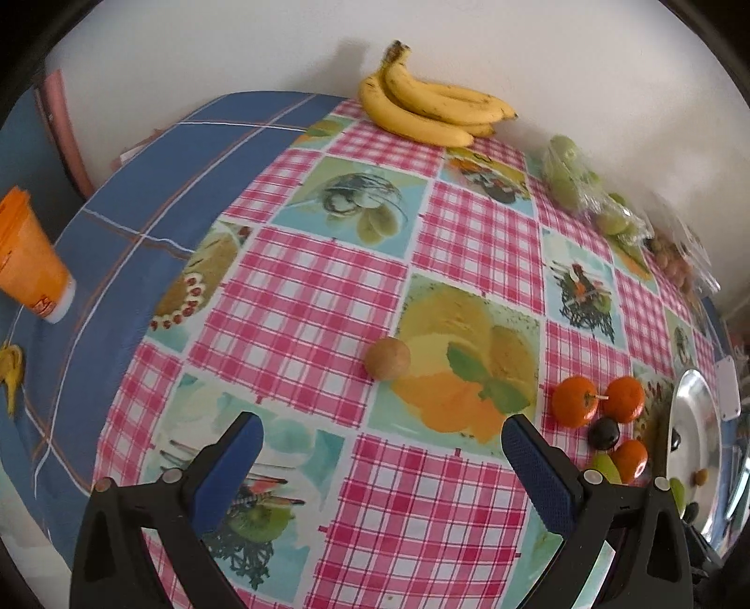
If fog creeps into the image from the bottom edge, which of the small round brown kiwi-like fruit at 386,358 or the green fruit at 603,462 is swallowed first? Answer: The green fruit.
In image pixel coordinates, with x growing rightward, does the small round brown kiwi-like fruit at 386,358 have a larger x value than the green fruit at 603,462? Answer: No.
Treating the picture as a map oriented with north at the top, which is further south: the small round brown kiwi-like fruit at 386,358 or the green fruit at 603,462? Answer: The green fruit.
Going straight to the green fruit at 603,462 from the small round brown kiwi-like fruit at 386,358, does the wrist move toward the image's left or right side? Answer: Right.
